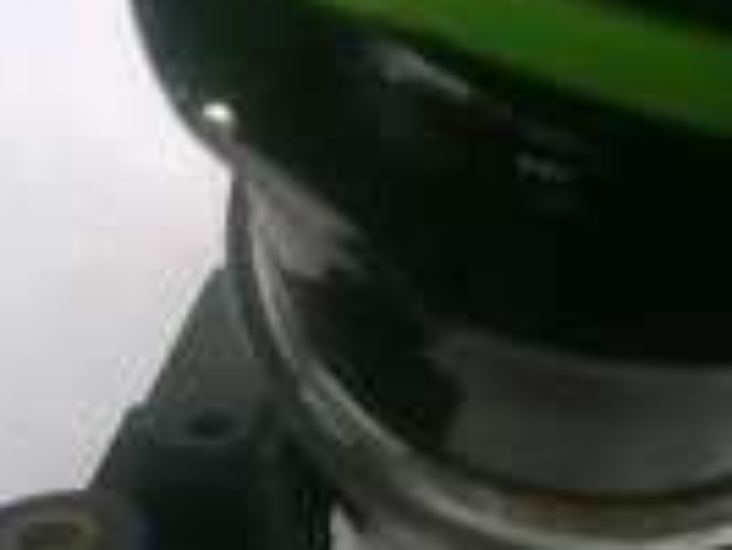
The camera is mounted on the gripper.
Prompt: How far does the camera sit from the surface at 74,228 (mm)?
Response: Depth: 161 mm.

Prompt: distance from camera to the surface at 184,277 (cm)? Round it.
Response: Roughly 16 cm from the viewpoint.

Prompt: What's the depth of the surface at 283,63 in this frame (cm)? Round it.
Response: 5 cm, roughly.

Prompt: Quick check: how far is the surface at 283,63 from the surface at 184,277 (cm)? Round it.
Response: My estimate is 11 cm.

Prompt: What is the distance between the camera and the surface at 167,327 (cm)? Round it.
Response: Close to 15 cm.

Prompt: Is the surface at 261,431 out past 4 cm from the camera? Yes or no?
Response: yes

